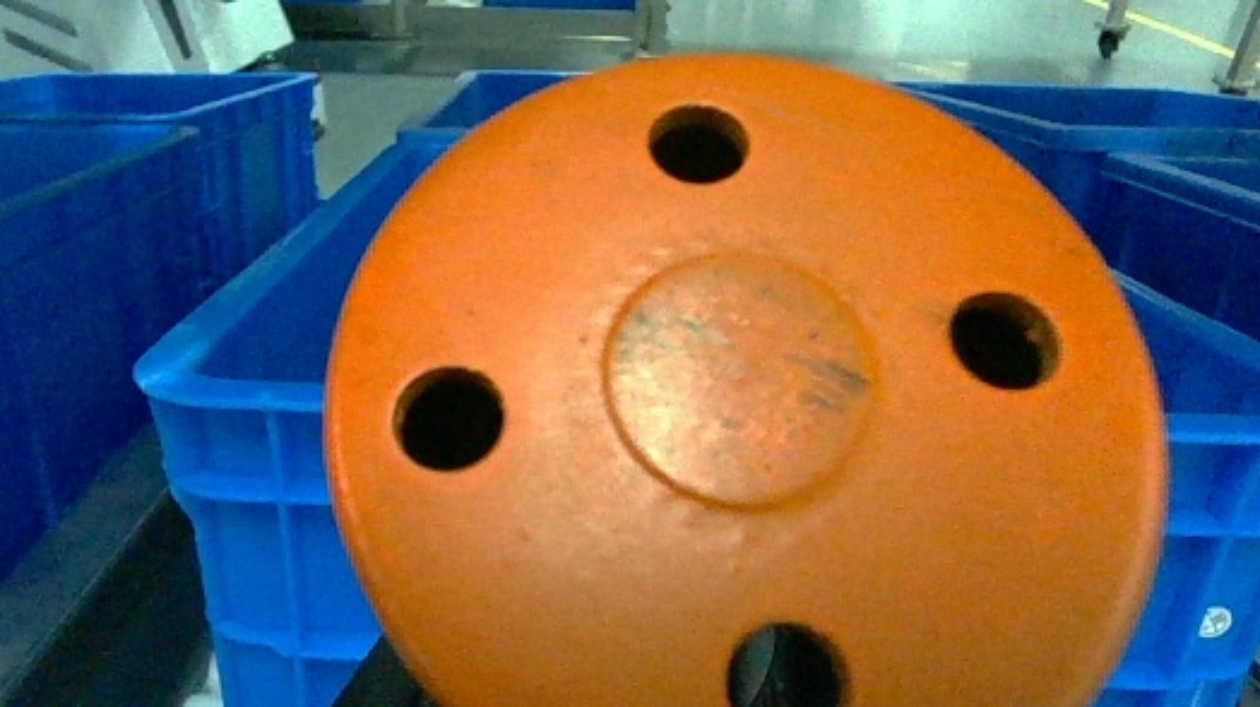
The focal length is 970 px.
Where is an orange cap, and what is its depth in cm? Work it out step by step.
Position in the image: (744, 448)
Edge pixels: (365, 259), (1127, 640)
Size in pixels = √((1127 - 365)² + (640 - 259)²) = 852 px
Actual size ≈ 6.3 cm
Distance from the camera = focal length · actual size / size in pixels = 970 · 6.3 / 852 = 7.2 cm
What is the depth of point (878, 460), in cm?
7.1
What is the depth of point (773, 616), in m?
0.071
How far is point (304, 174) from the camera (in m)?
1.016
